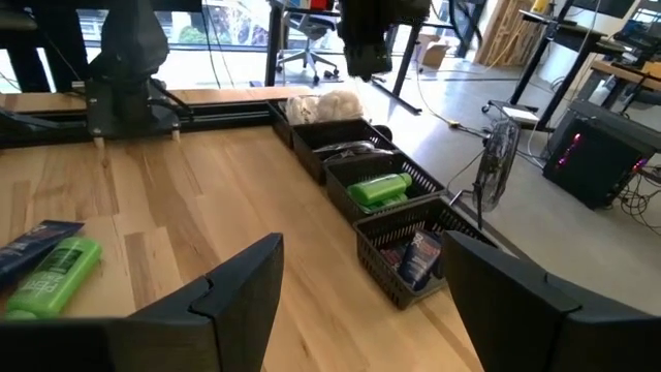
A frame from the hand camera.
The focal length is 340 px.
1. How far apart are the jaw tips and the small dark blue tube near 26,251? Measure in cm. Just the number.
37.5
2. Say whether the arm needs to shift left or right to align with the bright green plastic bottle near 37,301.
left
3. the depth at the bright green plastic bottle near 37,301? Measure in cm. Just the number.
28.0
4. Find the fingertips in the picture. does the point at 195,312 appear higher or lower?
lower
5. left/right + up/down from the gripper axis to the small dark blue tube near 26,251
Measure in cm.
left by 30.8 / down by 11.5
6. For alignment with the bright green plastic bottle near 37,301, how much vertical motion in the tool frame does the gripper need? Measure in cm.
down by 13.3
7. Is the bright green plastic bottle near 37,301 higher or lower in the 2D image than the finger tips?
lower
